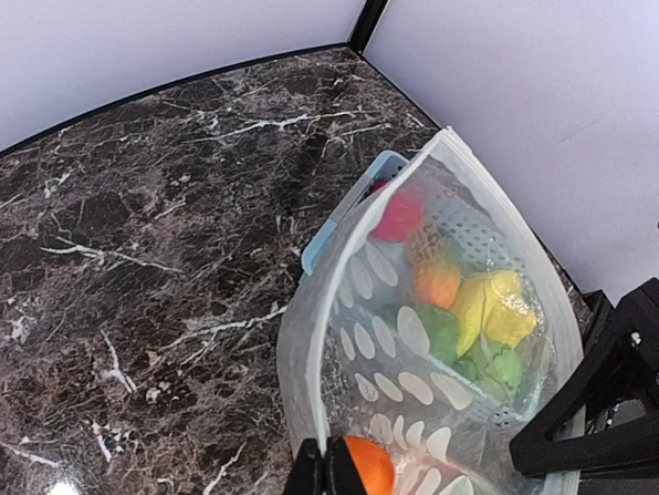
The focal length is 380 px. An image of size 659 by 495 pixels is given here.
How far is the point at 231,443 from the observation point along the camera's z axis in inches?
12.41

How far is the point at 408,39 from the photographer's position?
0.684m

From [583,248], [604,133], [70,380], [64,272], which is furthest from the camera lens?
[583,248]

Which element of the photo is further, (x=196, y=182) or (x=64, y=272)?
(x=196, y=182)

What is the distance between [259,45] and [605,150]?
619mm

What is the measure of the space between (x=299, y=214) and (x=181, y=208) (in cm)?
14.2

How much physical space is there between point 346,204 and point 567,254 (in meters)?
0.511

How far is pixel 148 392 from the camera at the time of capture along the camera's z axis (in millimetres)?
312

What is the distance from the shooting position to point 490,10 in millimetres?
535

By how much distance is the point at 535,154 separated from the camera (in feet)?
1.987

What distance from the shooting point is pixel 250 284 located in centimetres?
40.1

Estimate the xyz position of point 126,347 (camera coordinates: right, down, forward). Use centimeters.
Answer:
(-19.7, 9.7, 32.5)

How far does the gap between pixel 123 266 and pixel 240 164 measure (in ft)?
0.653

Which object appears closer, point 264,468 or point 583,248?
point 264,468

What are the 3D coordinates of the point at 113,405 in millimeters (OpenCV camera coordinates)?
(-201, 148, 294)

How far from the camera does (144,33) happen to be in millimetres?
426

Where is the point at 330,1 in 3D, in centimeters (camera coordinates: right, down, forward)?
(0.5, -46.1, 61.2)

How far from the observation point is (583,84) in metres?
0.482

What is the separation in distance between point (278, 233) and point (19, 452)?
0.374 meters

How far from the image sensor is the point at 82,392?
0.946 feet

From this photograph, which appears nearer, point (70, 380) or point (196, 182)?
point (70, 380)

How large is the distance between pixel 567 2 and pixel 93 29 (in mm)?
690

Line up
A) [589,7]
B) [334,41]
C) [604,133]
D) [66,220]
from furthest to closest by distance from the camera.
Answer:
[334,41] > [604,133] > [589,7] > [66,220]
